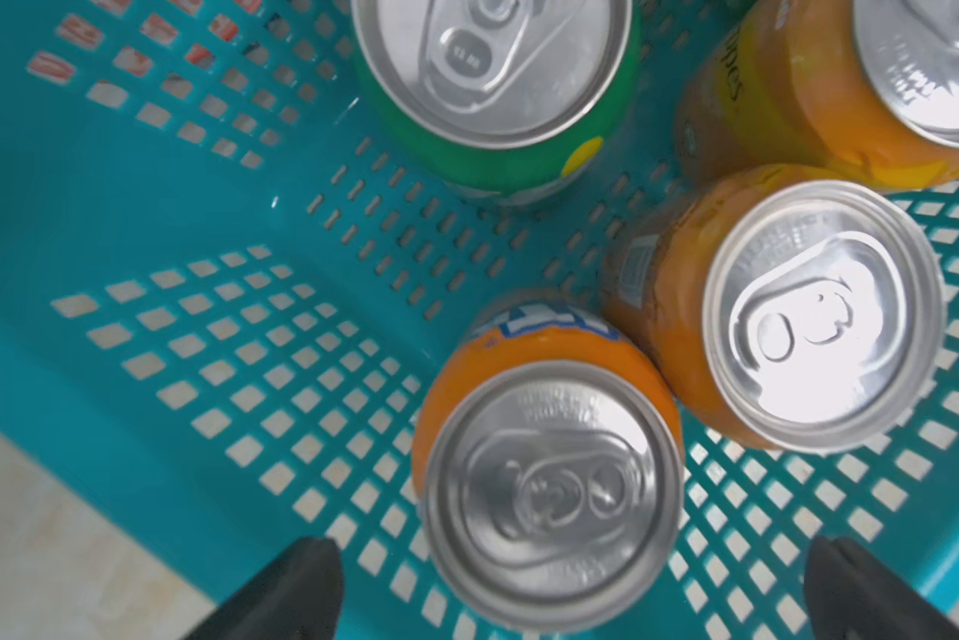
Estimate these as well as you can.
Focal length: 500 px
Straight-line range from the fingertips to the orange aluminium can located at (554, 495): 0.01 m.
